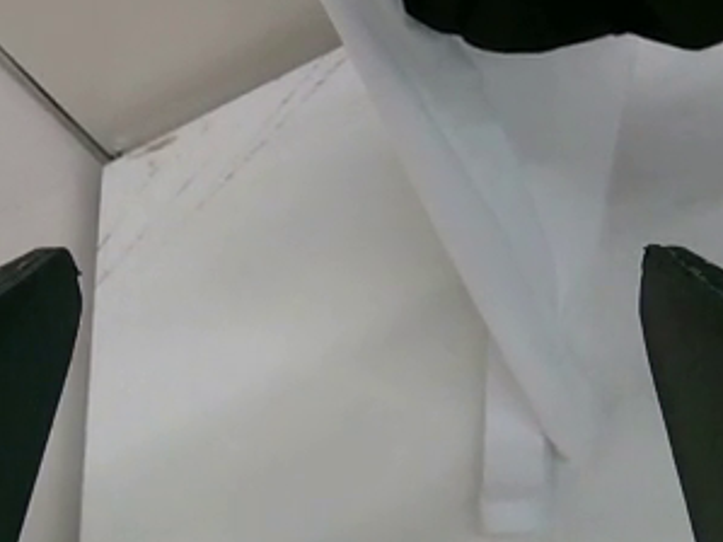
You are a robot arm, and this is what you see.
Which of the two, the spot at pixel (221,308) or the spot at pixel (170,61), is further from the camera?
a) the spot at pixel (170,61) b) the spot at pixel (221,308)
-> a
Which of the two, the spot at pixel (349,344) or the spot at pixel (441,117), is further from the camera?
a) the spot at pixel (441,117) b) the spot at pixel (349,344)
-> b
Which of the two, the spot at pixel (146,1) or the spot at pixel (600,465), is further from the camera?
a) the spot at pixel (600,465) b) the spot at pixel (146,1)
-> b
From this vantage point, how far off is the spot at pixel (129,364)?
a) 64 centimetres b) 633 centimetres c) 137 centimetres d) 294 centimetres
-> a
